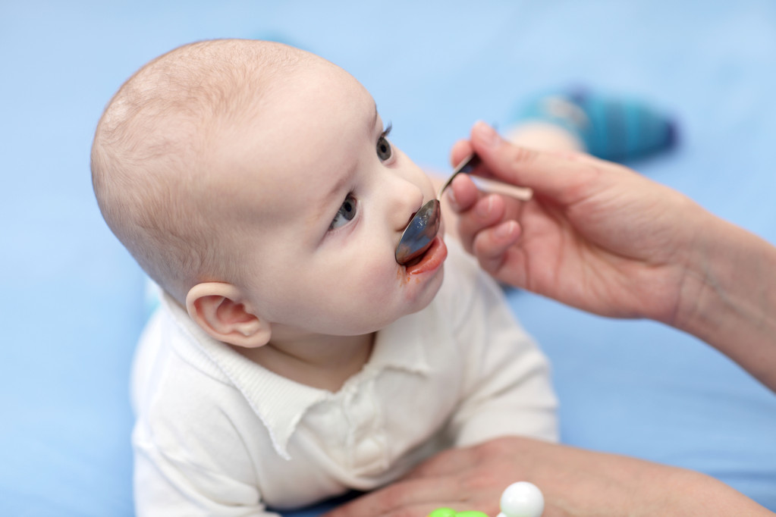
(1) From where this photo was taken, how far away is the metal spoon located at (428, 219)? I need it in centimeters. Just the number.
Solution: 56.7
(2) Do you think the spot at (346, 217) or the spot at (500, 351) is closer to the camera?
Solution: spot at (346, 217)
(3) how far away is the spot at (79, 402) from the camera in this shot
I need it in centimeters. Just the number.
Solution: 75.4
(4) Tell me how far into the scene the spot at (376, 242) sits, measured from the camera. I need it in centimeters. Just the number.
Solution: 56.0
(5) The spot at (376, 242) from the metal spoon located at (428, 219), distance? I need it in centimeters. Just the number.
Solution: 3.0
